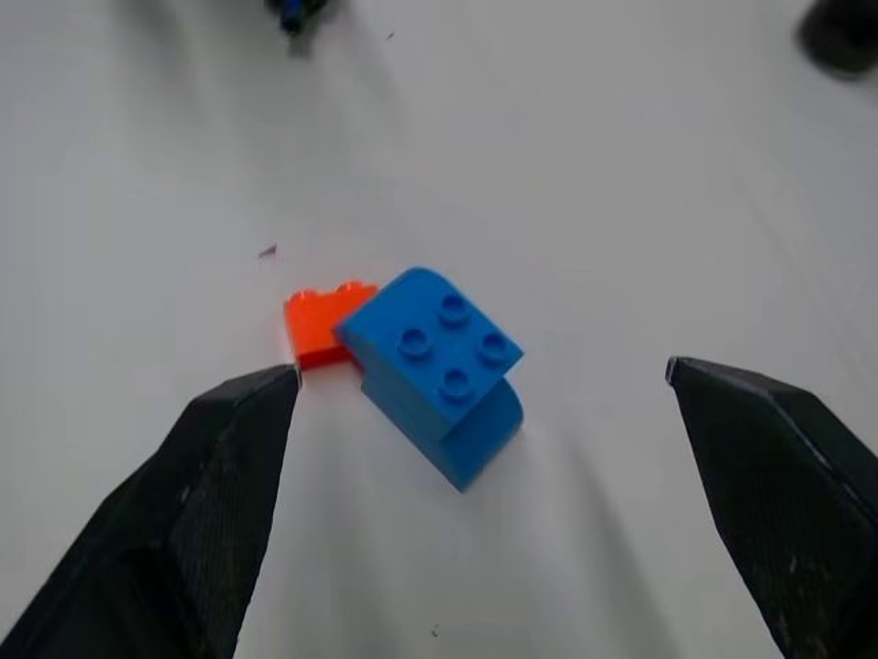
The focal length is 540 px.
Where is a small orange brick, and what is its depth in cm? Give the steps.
Position in the image: (323, 326)
Edge pixels: (328, 291), (340, 363)
Apparent span = √((340 - 328)² + (363 - 291)²) = 73 px
Real span ≈ 2.5 cm
Distance from the camera = focal length · real span / apparent span = 540 · 2.5 / 73 = 18.5 cm
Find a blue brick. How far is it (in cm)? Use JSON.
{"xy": [436, 368], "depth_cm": 15.1}
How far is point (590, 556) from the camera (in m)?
0.17
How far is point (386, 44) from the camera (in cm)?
25.9
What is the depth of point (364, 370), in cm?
16.8
